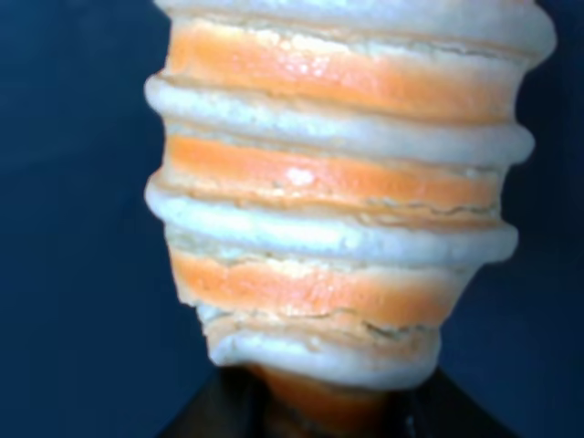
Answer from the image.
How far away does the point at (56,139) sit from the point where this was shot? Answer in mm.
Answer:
approx. 227 mm
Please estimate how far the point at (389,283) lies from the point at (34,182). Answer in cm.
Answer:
approx. 20.2 cm
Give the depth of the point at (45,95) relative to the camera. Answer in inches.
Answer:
approx. 8.7 in
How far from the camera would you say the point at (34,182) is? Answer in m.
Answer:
approx. 0.234 m
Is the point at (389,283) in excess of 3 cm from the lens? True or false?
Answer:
true
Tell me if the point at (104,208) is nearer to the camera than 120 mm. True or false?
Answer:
false
